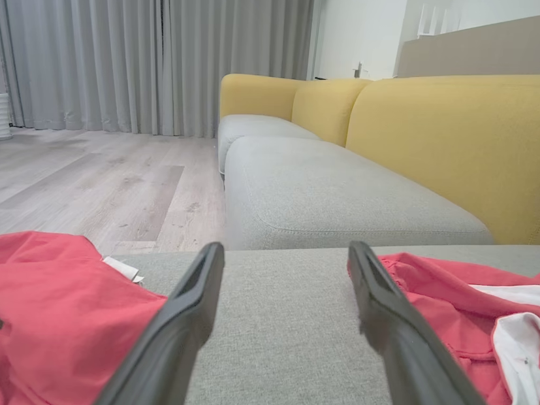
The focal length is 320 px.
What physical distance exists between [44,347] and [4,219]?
4.738 ft

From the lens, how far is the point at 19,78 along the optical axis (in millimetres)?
3070

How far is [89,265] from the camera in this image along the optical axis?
23.4 cm

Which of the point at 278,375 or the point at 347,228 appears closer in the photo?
the point at 278,375

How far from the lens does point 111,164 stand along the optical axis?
2171mm

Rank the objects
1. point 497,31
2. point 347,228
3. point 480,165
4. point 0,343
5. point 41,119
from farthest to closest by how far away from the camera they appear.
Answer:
point 41,119
point 497,31
point 480,165
point 347,228
point 0,343

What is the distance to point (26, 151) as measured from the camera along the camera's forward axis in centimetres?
233.8

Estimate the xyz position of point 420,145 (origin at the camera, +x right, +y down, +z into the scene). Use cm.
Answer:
(49.6, -18.7, 104.0)

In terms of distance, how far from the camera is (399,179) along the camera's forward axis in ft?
3.024

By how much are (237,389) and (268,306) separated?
0.093 m

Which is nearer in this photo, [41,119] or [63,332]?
[63,332]

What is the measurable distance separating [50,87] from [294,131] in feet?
8.653

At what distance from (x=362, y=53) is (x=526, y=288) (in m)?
2.206

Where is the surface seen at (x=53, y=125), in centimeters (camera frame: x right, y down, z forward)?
(-212.2, -75.2, 324.6)

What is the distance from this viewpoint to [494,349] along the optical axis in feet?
0.703

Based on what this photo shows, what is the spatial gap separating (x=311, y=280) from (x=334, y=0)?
299.7 cm

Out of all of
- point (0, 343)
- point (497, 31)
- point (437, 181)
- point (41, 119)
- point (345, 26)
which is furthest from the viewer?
point (41, 119)

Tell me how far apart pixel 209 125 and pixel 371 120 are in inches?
95.02

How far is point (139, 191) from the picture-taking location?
5.609 feet

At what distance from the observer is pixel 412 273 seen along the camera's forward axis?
266mm

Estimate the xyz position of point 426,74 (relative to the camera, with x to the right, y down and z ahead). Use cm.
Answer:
(75.1, -61.1, 153.1)

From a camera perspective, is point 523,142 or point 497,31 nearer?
point 523,142

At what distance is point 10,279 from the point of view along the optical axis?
21.5 cm
